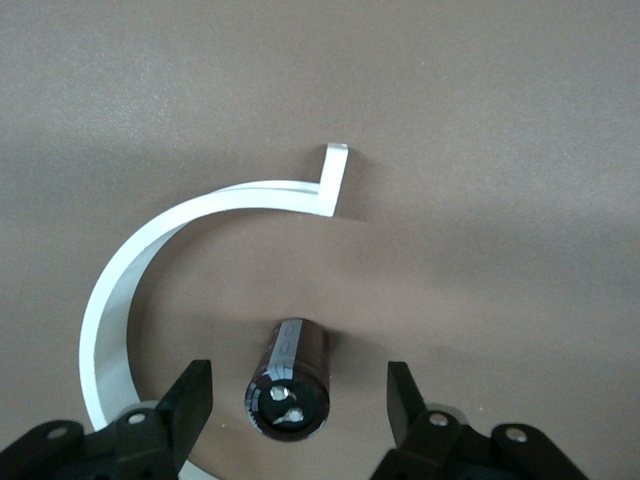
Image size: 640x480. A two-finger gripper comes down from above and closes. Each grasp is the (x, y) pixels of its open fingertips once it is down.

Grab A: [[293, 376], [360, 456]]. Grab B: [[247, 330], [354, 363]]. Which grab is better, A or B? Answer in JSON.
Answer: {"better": "B", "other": "finger_hits_object"}

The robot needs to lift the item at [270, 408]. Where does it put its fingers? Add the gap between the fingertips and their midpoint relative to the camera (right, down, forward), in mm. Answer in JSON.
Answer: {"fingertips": [[233, 352], [357, 377]], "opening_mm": 52, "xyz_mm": [-12, 50, 161]}

